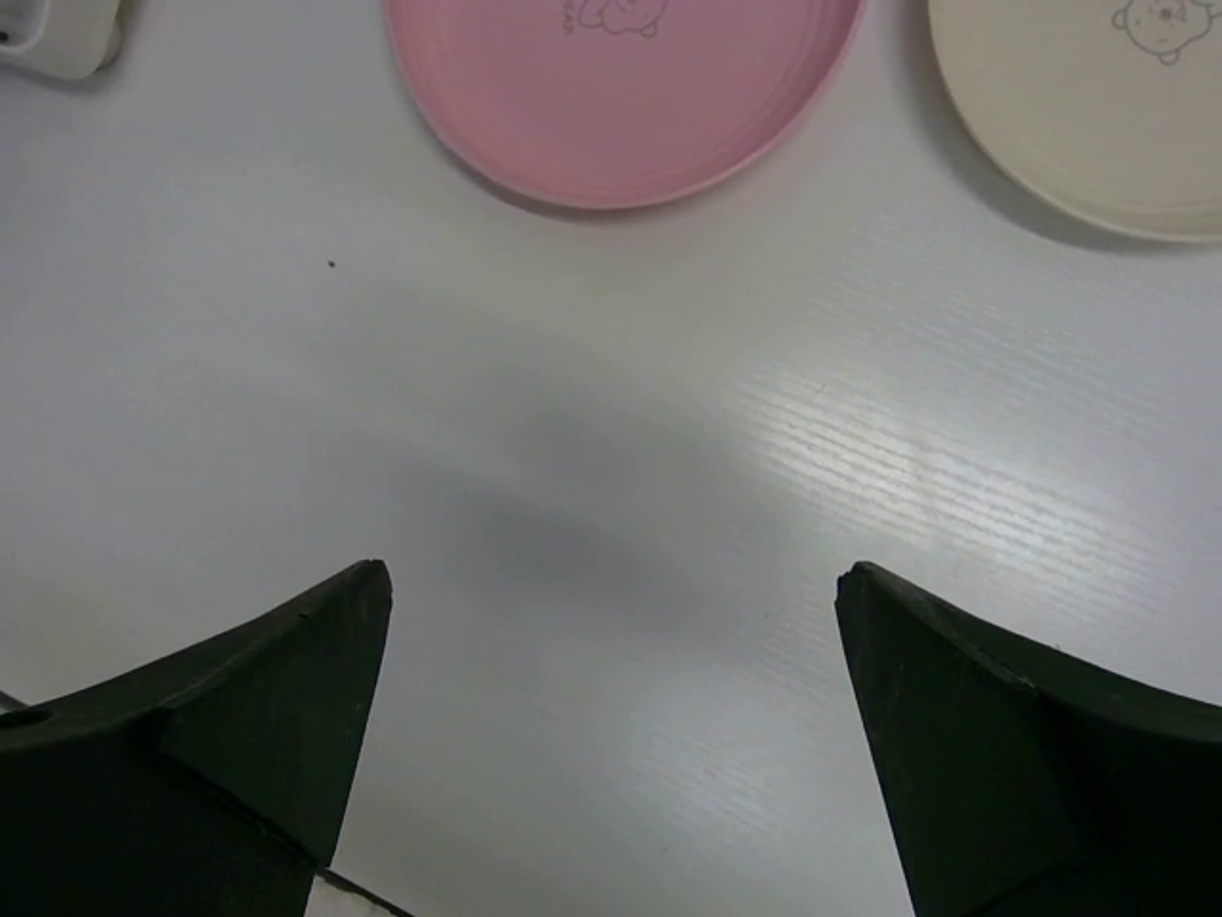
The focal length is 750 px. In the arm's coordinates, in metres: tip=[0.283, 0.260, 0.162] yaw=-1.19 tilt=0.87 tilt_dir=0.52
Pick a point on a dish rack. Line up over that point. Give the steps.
Dish rack: at (65, 39)
Spot straight below the gripper: (681, 518)
Offset right in the image: about -0.263 m
Offset up in the image: about 0.209 m
Image right, in the arm's axes = (cos(yaw), sin(yaw)) = (cos(-1.19), sin(-1.19)) = (0.372, -0.928)
Image up, in the arm's axes = (-sin(yaw), cos(yaw)) = (0.928, 0.372)
Move = offset right * image right + offset up * image up = -0.263 * (0.372, -0.928) + 0.209 * (0.928, 0.372) = (0.096, 0.322) m
New position = tip + move = (0.283, 0.260) + (0.096, 0.322) = (0.379, 0.582) m
Length of the move = sqrt(0.096^2 + 0.322^2) = 0.336 m
Lined up before the move (within 0.02 m)? 0.336 >= 0.02, so no
